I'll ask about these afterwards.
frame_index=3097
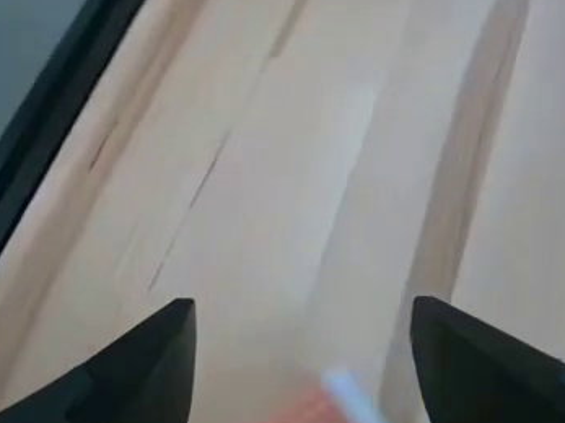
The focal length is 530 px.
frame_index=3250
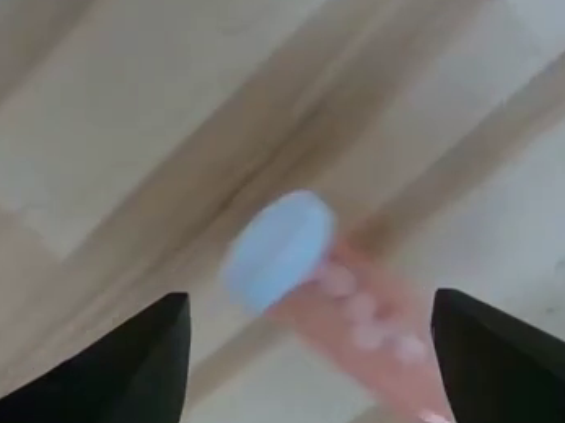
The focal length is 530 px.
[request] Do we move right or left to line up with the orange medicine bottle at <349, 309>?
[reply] right
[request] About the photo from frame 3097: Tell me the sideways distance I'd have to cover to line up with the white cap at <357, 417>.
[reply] right by 2.1 cm
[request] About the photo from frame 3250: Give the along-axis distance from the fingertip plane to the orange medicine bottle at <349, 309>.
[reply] ~2.4 cm
